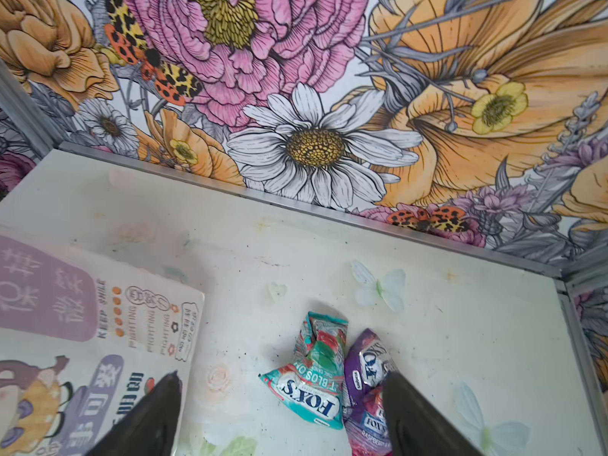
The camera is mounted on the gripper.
pixel (335,149) distance from viewpoint (centimetres) ... 45.9
farther object (pixel (275,433) | pixel (315,269)) ... pixel (315,269)
front-most of pixel (66,413), pixel (191,192) ... pixel (66,413)
depth to pixel (233,285) (centimetres) ... 44.3
distance from camera to pixel (394,165) (centimetres) ... 46.2
